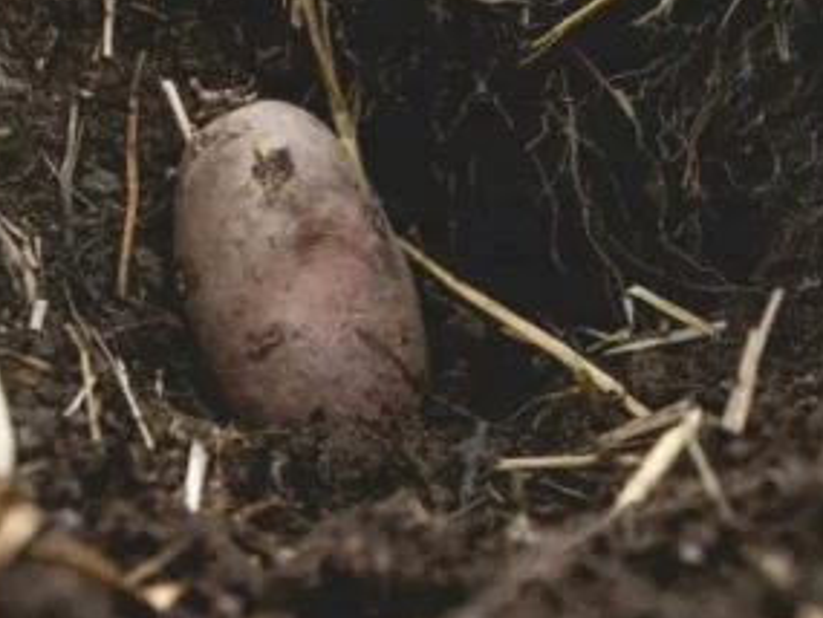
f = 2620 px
- Width across the potato located at (295, 275), please. Answer in a sentence.
- To grasp the potato located at (295, 275), the gripper must open about 46mm.
- What's the range from the camera to the potato located at (295, 275)? Answer in a sentence.
- From where the picture was taken, the potato located at (295, 275) is about 556mm away.
